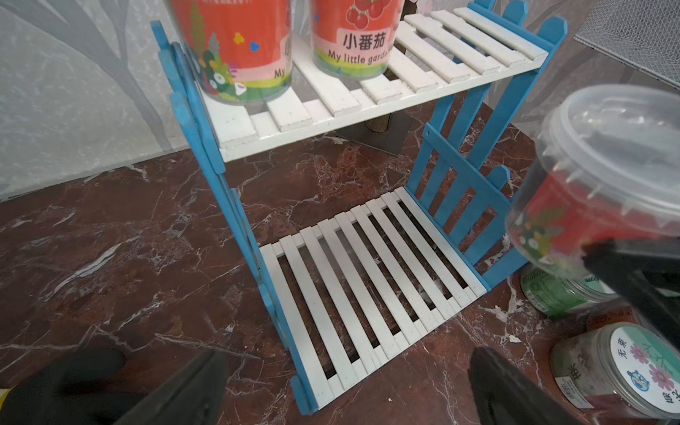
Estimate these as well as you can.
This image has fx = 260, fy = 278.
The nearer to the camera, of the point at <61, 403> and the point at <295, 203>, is the point at <61, 403>.
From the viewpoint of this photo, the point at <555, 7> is 552 mm away.
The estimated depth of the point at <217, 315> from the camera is 346 mm.
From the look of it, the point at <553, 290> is 340 mm from the camera.
